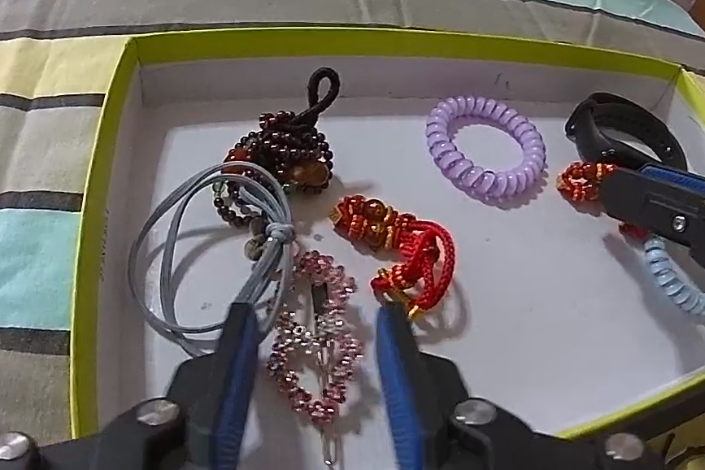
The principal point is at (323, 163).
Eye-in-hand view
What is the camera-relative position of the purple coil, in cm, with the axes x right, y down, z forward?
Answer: 6.1, -0.1, 17.6
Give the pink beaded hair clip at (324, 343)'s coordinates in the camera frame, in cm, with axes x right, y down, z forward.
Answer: 0.1, 4.4, 13.7
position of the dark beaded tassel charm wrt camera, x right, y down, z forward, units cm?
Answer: -1.1, -1.3, 15.9
